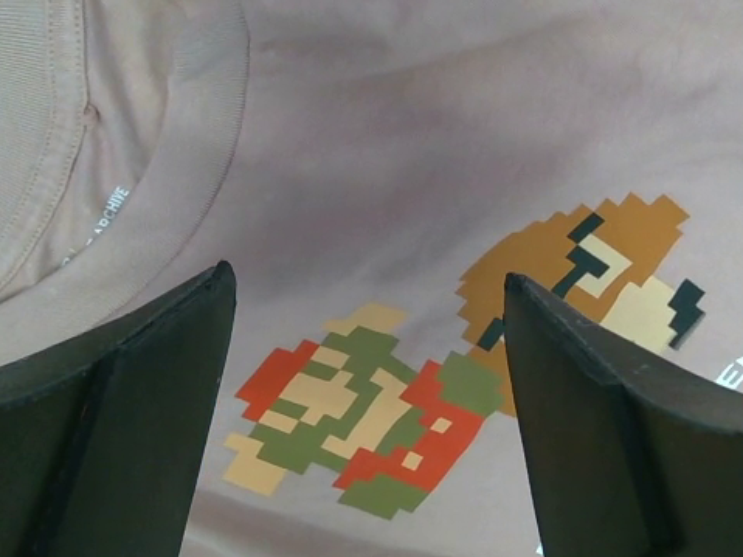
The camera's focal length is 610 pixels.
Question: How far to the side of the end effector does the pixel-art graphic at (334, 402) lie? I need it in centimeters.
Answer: That's 1.6 centimeters to the left.

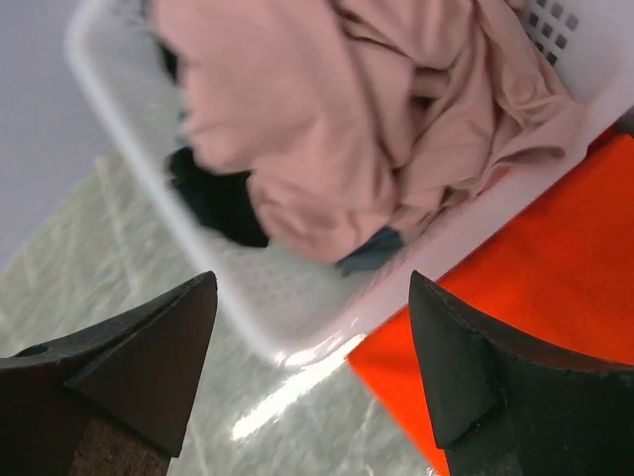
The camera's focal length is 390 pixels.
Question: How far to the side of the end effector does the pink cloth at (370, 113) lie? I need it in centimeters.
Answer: That's 3.0 centimeters to the right.

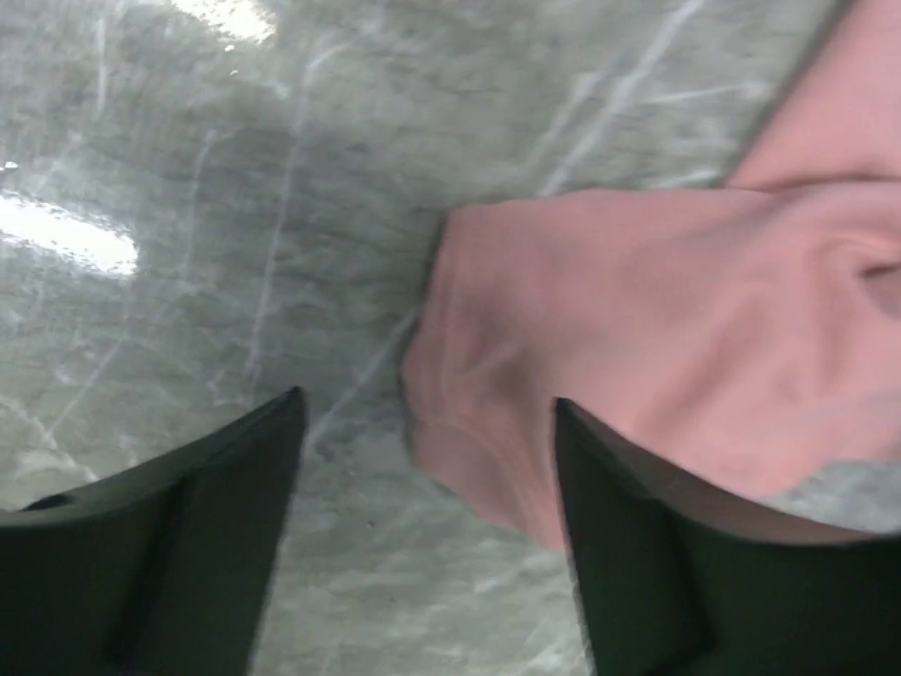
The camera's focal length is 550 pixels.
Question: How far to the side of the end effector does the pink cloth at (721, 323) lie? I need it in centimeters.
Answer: That's 10.5 centimeters to the right.

